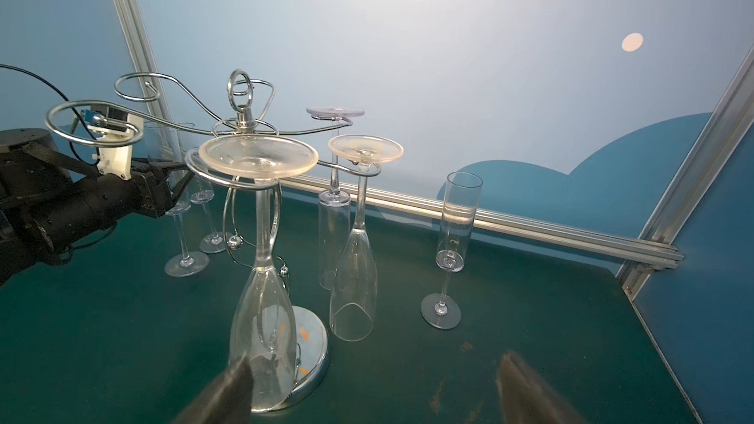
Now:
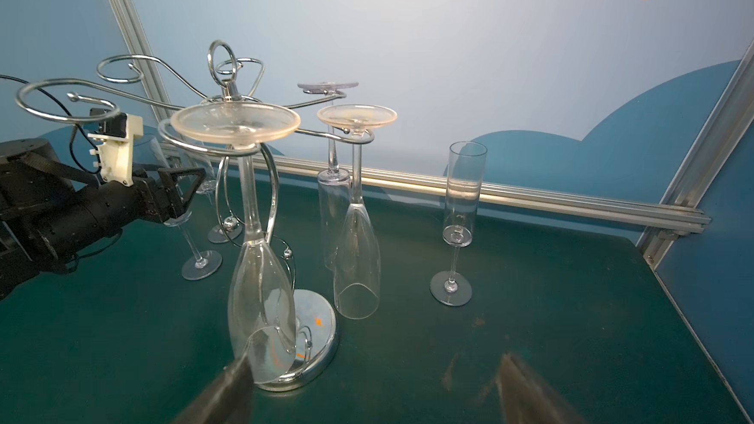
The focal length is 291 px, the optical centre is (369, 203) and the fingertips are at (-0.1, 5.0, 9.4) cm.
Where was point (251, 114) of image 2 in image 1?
[270, 147]
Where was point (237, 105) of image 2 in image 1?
[258, 136]
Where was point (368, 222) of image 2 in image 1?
[368, 246]
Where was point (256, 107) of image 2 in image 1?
[275, 140]
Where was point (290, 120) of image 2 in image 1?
[309, 156]
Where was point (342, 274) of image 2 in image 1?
[339, 295]
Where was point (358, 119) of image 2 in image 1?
[366, 150]
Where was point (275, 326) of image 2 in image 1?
[273, 351]
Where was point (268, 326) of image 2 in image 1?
[268, 351]
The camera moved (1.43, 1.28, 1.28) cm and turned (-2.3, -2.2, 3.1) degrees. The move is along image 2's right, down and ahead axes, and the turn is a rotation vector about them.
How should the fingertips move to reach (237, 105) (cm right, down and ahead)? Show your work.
Match in image 1: (258, 136)
Lens distortion: small
Corrected for the turn = (258, 136) rotated by (2.3, 2.2, -3.1) degrees = (266, 130)
Disparity in x = 266 - 237 = 29 px
Pixels from centre = 266 - 369 = -103 px
Depth = (focal length · move right - pixels from centre · move ahead) / disparity = (291 · 1.43 - (-103) · 1.28) / 29 = (416.13 - (-131.84)) / 29 = 547.97 / 29 = 18.9 cm
Right of the camera ≈ -8.6 cm
Down from the camera ≈ -6.0 cm
From the fingertips = (right, down, depth) - fingertips = (-8.6, -6.0, 18.9) - (-0.1, 5.0, 9.4) = (-8.5, -11.0, 9.5) cm
Between the fingers? no
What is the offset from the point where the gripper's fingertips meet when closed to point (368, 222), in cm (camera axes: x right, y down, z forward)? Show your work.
Match in image 1: (368, 246)
Lens distortion: small
Corrected for the turn = (368, 246) rotated by (2.3, 2.2, -3.1) degrees = (381, 234)
Disparity in x = 381 - 368 = 13 px
Pixels from centre = 381 - 369 = 12 px
Depth = (focal length · move right - pixels from centre · move ahead) / disparity = (291 · 1.43 - 12 · 1.28) / 13 = (416.13 - 15.36) / 13 = 400.77 / 13 = 30.8 cm
Right of the camera = (x - centre x) · depth / focal length = (368 - 369) · 30.8 / 291 = -0.1 cm
Down from the camera = (y - centre y) · depth / focal length = (222 - 203) · 30.8 / 291 = 2.0 cm
From the fingertips = (right, down, depth) - fingertips = (-0.1, 2.0, 30.8) - (-0.1, 5.0, 9.4) = (0.0, -3.0, 21.4) cm
Between the fingers? no
